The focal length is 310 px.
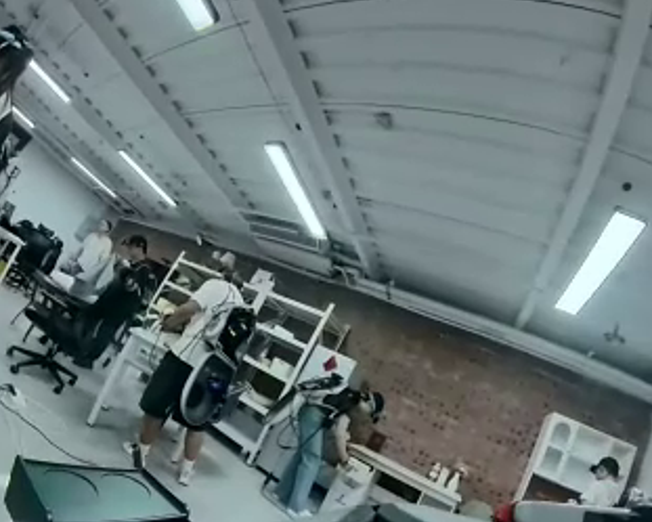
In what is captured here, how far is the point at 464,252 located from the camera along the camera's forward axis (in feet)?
10.351

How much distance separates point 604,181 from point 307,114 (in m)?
2.157

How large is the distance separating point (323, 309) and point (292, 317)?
47.3 centimetres

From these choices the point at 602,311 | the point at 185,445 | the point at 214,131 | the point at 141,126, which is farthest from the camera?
the point at 141,126

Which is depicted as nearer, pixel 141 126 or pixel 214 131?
pixel 214 131

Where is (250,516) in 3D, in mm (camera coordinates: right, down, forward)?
(-626, 1821, 1825)

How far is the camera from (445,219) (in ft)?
9.639

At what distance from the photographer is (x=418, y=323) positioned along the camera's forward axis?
390.3cm

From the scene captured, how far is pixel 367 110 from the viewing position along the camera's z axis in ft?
7.997

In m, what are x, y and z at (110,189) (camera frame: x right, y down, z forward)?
(-4.071, -1.520, 5.746)

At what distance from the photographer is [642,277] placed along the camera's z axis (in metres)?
1.875

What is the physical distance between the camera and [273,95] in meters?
2.716

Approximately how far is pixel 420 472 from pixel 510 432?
1134 millimetres

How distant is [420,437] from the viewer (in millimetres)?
3074

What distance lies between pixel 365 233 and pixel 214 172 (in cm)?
219.2

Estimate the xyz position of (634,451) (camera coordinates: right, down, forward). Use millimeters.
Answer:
(3215, 1780, 1964)

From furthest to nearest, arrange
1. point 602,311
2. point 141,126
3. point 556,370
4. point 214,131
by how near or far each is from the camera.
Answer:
point 141,126, point 214,131, point 556,370, point 602,311

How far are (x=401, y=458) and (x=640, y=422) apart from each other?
2.929m

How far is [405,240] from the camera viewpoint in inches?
141.19

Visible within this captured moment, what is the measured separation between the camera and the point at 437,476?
2.715 m

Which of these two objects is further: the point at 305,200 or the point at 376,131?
the point at 305,200

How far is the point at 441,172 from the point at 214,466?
10.633 feet

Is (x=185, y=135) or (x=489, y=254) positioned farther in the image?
(x=185, y=135)
